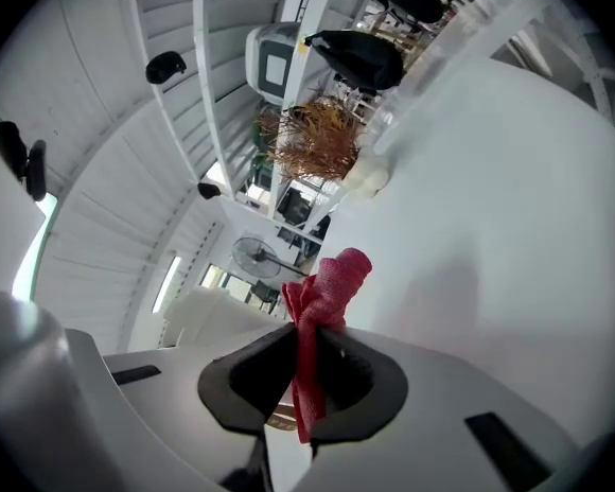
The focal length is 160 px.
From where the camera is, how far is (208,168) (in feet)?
4.731

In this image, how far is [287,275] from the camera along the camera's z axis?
14.345ft

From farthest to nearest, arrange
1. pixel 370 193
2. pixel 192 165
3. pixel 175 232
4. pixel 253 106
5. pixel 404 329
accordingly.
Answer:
pixel 175 232 > pixel 192 165 > pixel 253 106 > pixel 370 193 > pixel 404 329

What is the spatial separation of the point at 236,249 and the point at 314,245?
4.021 ft

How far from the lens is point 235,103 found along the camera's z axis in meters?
0.744

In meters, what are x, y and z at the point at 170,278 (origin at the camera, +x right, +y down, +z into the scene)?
(-2.672, 0.630, 2.522)

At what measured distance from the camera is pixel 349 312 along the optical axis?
236mm

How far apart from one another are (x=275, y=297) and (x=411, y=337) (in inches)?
144.47

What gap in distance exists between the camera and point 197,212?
323.6 cm

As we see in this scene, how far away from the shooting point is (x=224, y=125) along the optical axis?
0.770 metres

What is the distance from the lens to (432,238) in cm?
15.0

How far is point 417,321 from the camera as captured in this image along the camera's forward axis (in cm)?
12.4

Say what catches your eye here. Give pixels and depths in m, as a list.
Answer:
- cloth (319, 294): 0.102 m

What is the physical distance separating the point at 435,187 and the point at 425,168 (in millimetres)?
56

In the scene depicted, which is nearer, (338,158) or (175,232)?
(338,158)

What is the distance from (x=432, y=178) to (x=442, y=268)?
5.39 inches

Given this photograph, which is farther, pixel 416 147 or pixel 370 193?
pixel 370 193

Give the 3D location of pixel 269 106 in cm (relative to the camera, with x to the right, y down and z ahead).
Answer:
(-19.9, -73.8, 67.6)
